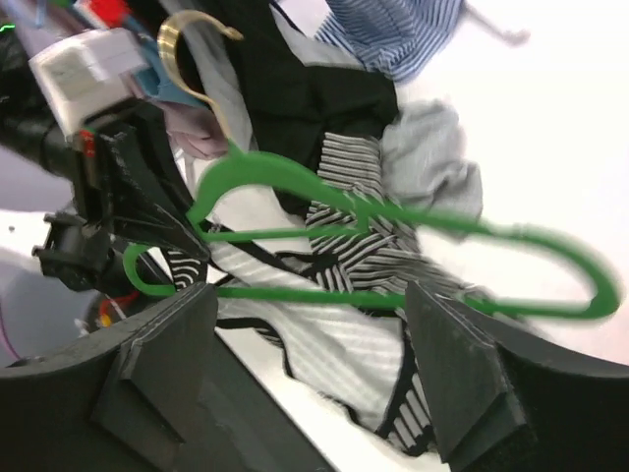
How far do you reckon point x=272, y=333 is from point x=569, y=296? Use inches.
The distance is about 11.3 in.
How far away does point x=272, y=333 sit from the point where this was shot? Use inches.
14.7 in from the camera.
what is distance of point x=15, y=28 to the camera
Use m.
I'd estimate 0.253 m.
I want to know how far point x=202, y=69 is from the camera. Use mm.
459 mm or so.
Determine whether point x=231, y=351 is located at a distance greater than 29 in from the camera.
No.
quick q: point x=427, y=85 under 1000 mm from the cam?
Yes.
